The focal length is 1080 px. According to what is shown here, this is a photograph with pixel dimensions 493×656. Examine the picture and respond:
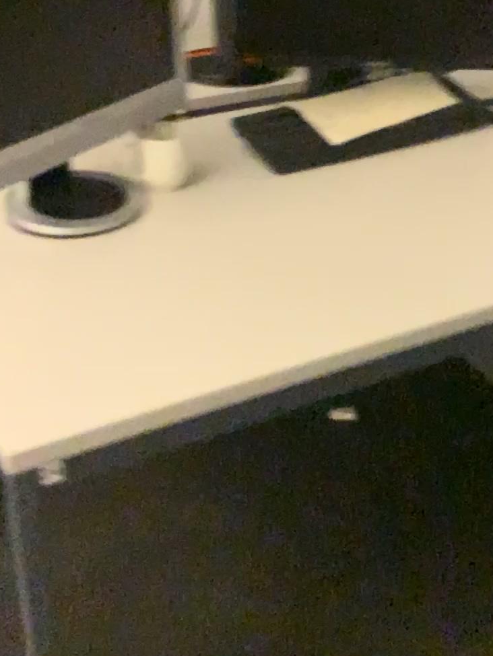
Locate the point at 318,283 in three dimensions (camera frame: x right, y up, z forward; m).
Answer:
(0.09, 0.06, 1.41)

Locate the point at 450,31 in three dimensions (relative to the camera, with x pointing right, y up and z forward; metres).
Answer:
(0.36, 0.52, 1.83)

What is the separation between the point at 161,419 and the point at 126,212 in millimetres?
481

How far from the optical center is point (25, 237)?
1521 mm

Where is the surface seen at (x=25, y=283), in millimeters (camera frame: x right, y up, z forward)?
(-281, 58, 1408)

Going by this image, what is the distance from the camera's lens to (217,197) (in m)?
1.63

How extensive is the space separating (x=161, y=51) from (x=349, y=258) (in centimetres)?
44

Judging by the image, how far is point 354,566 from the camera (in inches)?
79.1

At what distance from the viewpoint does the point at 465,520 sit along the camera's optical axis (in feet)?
6.90

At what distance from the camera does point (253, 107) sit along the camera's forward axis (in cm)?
176

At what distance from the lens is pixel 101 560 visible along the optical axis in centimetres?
201

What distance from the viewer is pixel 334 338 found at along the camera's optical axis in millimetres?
1306

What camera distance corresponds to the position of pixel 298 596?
1950 millimetres

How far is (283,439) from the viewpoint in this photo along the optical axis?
2.32m
